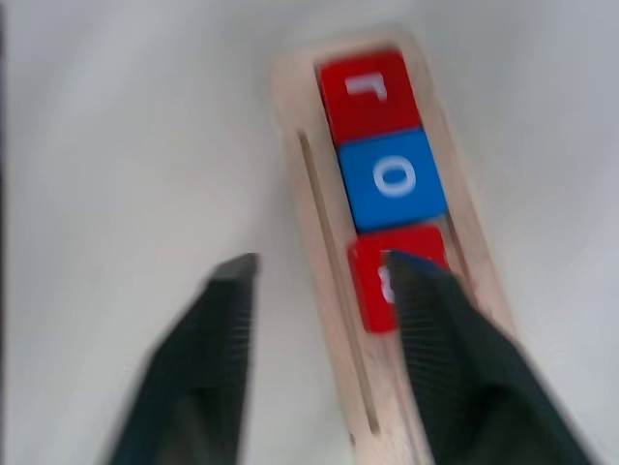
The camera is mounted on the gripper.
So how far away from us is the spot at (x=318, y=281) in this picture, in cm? About 12.5 cm.
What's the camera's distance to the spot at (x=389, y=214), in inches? About 4.7 in.
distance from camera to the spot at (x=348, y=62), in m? About 0.131 m.
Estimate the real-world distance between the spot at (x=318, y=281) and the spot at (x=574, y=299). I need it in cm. About 8.8 cm.
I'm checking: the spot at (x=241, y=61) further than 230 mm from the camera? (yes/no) No.
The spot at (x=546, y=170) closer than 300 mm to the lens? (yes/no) Yes.
